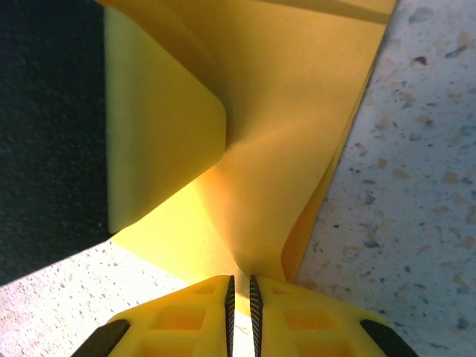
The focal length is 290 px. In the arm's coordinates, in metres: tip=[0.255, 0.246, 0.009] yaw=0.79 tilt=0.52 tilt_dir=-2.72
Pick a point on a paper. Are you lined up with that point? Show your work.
Paper: at (290, 134)
Spot straight below the gripper: (246, 285)
Offset right in the picture: about 0.014 m
Offset up in the picture: about 0.050 m
Picture right, in the arm's axes = (cos(yaw), sin(yaw)) = (cos(0.79), sin(0.79)) = (0.704, 0.710)
Picture up, in the arm's axes = (-sin(yaw), cos(yaw)) = (-0.710, 0.704)
Move = offset right * picture right + offset up * picture up = 0.014 * (0.704, 0.710) + 0.050 * (-0.710, 0.704) = (-0.026, 0.045) m
New position = tip + move = (0.255, 0.246) + (-0.026, 0.045) = (0.229, 0.291) m
Length of the move = sqrt((-0.026)^2 + 0.045^2) = 0.052 m
Lined up (within 0.02 m)? 0.052 >= 0.02, so no
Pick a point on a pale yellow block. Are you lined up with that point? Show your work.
Pale yellow block: at (160, 141)
Spot straight below the gripper: (246, 285)
Offset right in the picture: about 0.000 m
Offset up in the picture: about 0.052 m
Picture right, in the arm's axes = (cos(yaw), sin(yaw)) = (cos(0.79), sin(0.79)) = (0.704, 0.710)
Picture up, in the arm's axes = (-sin(yaw), cos(yaw)) = (-0.710, 0.704)
Move = offset right * picture right + offset up * picture up = 0.000 * (0.704, 0.710) + 0.052 * (-0.710, 0.704) = (-0.037, 0.037) m
New position = tip + move = (0.255, 0.246) + (-0.037, 0.037) = (0.218, 0.283) m
Length of the move = sqrt((-0.037)^2 + 0.037^2) = 0.052 m
Lined up (within 0.02 m)? 0.052 >= 0.02, so no
